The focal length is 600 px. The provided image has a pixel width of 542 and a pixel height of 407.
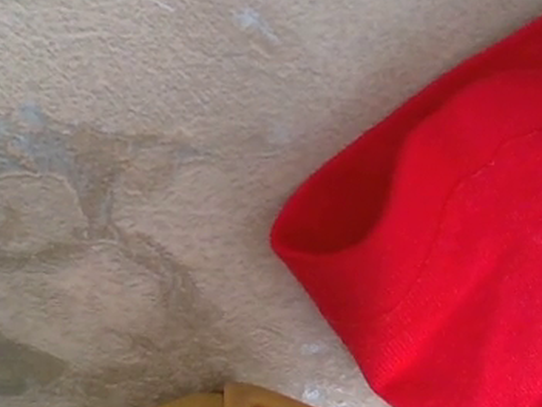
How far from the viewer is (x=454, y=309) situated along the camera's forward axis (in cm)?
9.3

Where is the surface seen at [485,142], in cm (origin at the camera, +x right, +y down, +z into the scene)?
(2.8, -0.8, 8.3)

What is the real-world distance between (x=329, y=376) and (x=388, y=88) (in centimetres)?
4.5

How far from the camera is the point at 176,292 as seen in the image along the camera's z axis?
0.081m

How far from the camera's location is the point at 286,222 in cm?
8.0

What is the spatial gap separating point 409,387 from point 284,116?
0.156 ft

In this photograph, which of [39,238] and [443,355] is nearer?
[39,238]

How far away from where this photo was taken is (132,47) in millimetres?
68

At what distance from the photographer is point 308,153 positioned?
7.9cm

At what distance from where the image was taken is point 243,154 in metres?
0.077

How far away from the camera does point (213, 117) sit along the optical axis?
0.074m

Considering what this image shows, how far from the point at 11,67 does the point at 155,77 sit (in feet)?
0.053

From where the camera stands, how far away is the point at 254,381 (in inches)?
3.57

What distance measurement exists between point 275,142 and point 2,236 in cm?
3.6

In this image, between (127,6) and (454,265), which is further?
(454,265)

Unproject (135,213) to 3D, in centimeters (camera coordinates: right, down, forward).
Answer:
(-1.7, 0.1, 7.6)

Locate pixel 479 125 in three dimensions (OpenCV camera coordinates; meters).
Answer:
(0.027, -0.010, 0.081)

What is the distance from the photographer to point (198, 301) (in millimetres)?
83

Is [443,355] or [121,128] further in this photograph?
[443,355]

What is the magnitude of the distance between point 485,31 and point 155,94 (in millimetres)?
43

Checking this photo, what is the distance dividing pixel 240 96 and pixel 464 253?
0.040m
